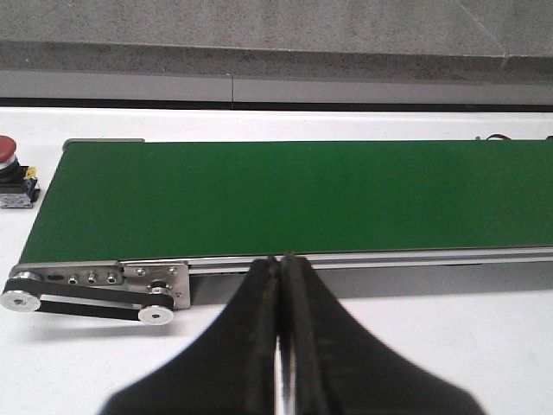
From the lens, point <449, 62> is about 579 millimetres away.
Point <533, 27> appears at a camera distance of 655 millimetres.
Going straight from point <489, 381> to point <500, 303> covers 84 millimetres.
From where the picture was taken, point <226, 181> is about 404 millimetres away.
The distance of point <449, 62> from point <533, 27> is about 193 millimetres.
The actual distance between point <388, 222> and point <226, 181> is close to 154 millimetres.
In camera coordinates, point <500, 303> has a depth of 409 millimetres.
